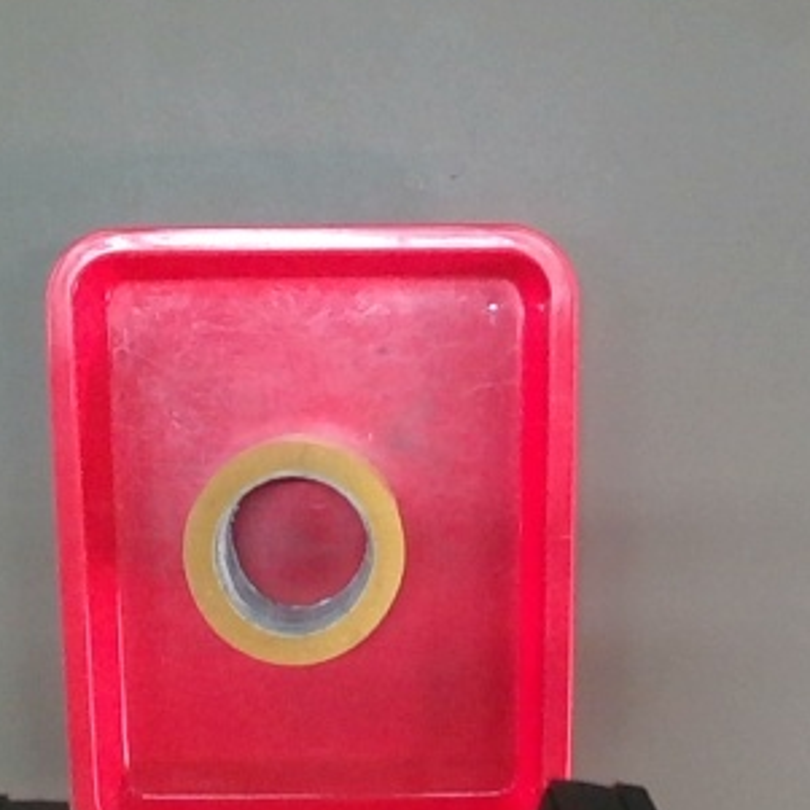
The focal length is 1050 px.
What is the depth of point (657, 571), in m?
0.56
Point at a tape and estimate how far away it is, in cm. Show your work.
Position in the image: (270, 631)
Edges: (294, 437), (294, 663)
Span in the image = 663 - 437 = 226 px
Physical span ≈ 11.2 cm
Distance from the camera = focal length * physical span / span in the image = 1050 * 11.2 / 226 = 52.0 cm
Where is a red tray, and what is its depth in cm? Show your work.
Position in the image: (318, 434)
Edges: (60, 543), (571, 543)
Span in the image = 571 - 60 = 511 px
Physical span ≈ 26.3 cm
Distance from the camera = focal length * physical span / span in the image = 1050 * 26.3 / 511 = 54.0 cm
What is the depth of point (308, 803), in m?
0.58
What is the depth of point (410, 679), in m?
0.57
